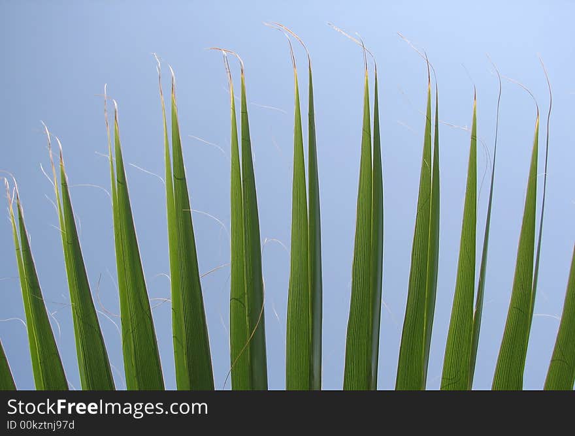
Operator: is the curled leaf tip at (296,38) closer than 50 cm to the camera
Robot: No.
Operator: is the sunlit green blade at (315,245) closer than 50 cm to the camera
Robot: No.
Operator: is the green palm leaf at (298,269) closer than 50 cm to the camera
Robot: No.
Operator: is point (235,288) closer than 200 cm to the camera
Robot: Yes.
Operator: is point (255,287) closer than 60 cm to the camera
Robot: No.
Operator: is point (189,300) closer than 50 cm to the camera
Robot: No.
